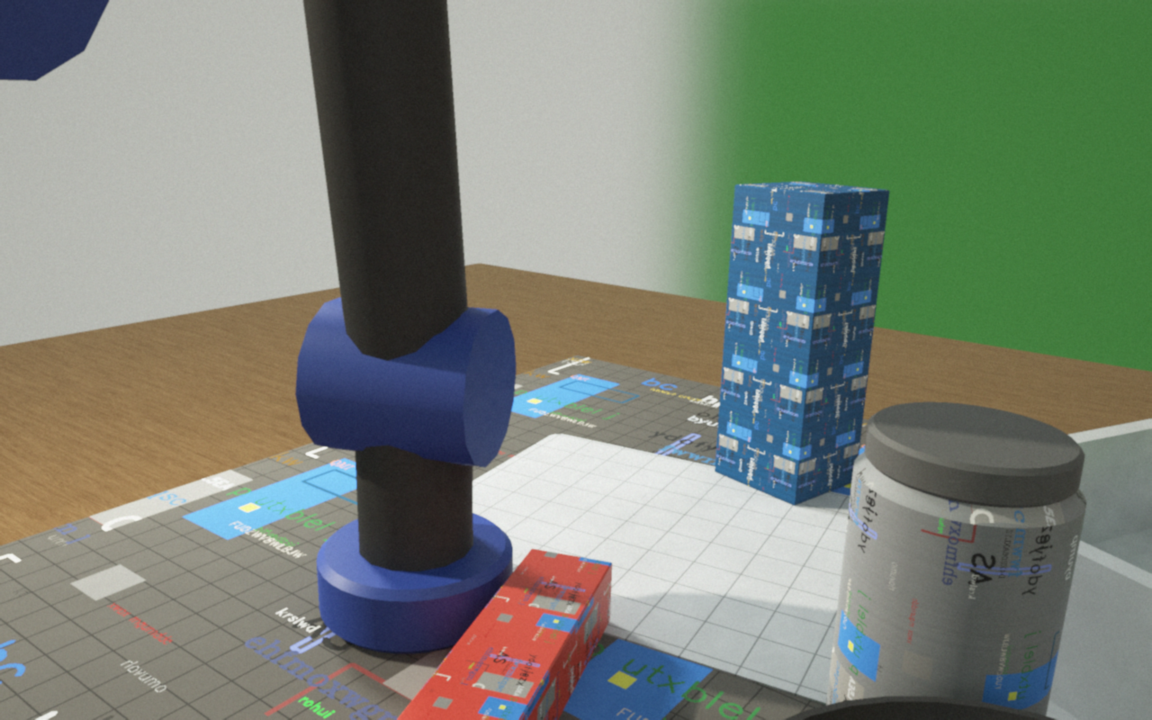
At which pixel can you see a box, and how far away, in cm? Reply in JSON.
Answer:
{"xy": [798, 335], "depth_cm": 58.9}

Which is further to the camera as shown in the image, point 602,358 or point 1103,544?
point 602,358

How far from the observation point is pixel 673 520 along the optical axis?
58.8 centimetres

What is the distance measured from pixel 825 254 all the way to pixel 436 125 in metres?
0.29

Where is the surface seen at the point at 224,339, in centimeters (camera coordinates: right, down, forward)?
(-172.4, -9.9, 442.9)

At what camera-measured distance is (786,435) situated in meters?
0.61

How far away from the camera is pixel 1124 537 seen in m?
0.57

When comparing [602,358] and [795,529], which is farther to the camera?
[602,358]

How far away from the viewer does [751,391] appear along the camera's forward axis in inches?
24.73

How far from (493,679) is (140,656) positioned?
189 mm

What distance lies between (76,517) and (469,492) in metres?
2.50

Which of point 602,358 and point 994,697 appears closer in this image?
point 994,697

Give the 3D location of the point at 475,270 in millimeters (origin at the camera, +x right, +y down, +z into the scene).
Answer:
(-717, -640, 6454)

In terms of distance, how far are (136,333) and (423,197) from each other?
4634 mm

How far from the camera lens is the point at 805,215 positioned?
1.872ft

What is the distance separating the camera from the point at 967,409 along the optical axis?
1.230 ft

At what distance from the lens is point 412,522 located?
43.9 centimetres

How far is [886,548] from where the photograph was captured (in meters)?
0.34
